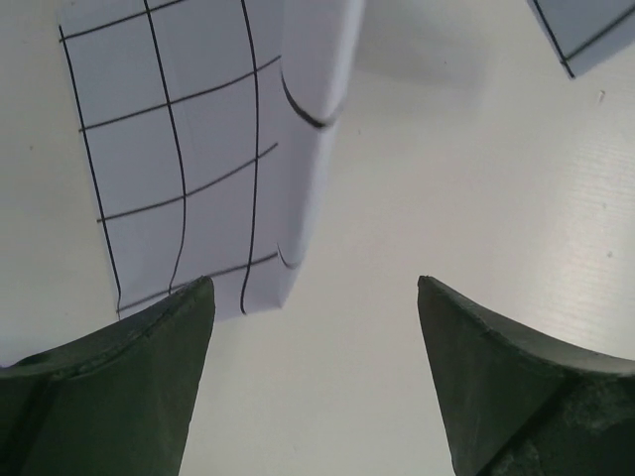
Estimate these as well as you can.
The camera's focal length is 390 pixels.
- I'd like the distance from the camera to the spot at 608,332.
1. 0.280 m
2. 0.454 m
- 1
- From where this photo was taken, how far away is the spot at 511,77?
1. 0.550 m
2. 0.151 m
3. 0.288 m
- 3
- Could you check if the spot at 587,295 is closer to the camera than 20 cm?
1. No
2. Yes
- 1
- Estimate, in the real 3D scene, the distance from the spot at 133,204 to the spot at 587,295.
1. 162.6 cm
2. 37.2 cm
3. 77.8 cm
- 2
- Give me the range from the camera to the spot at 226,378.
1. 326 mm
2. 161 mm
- 1
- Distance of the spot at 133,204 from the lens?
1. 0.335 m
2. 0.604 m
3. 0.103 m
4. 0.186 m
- 1
